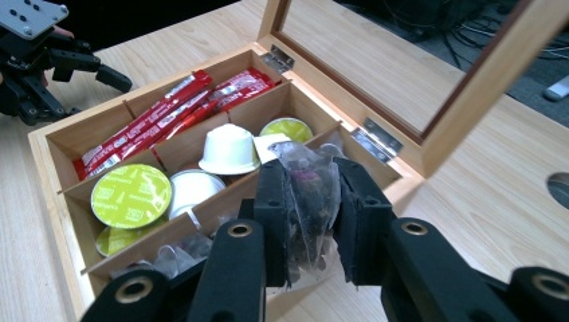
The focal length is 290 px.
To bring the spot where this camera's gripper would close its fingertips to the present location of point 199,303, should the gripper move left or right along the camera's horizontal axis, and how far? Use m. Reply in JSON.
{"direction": "left", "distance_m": 0.023}

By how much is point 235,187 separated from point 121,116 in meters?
0.144

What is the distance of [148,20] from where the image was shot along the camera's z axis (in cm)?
117.2

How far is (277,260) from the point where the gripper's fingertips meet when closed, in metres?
0.042

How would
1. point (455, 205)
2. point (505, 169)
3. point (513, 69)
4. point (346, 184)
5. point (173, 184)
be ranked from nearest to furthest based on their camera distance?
1. point (346, 184)
2. point (513, 69)
3. point (173, 184)
4. point (455, 205)
5. point (505, 169)

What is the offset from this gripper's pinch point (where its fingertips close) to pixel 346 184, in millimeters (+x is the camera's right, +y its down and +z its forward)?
(11, 1, -21)

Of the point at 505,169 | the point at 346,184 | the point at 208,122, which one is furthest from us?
the point at 505,169

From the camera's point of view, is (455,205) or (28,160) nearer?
(455,205)

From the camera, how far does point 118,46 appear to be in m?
0.451

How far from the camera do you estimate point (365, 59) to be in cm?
28.7

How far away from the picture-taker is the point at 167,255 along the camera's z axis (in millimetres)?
200

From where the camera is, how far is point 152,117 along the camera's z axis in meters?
0.268

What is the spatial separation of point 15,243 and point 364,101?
33.5 centimetres

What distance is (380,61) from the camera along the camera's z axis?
28.8 centimetres

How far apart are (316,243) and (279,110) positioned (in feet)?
0.695

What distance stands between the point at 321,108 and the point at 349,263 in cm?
18.9

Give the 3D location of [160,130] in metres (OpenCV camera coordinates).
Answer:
(-0.109, -0.027, 0.257)

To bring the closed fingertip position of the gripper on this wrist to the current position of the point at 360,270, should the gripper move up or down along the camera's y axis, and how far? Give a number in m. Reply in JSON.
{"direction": "down", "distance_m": 0.024}

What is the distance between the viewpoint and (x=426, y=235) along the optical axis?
0.068 meters

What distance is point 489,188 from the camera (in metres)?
0.289

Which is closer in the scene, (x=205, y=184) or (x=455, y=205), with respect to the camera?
(x=205, y=184)

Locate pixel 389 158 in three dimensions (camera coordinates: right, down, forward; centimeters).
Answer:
(8.1, -0.1, 22.2)

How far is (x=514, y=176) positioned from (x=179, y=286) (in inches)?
13.75

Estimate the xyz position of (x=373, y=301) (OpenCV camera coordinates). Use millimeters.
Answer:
(71, 111, 230)

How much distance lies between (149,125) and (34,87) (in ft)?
0.467

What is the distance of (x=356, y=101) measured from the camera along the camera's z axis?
0.242m

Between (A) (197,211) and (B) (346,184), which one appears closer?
(B) (346,184)
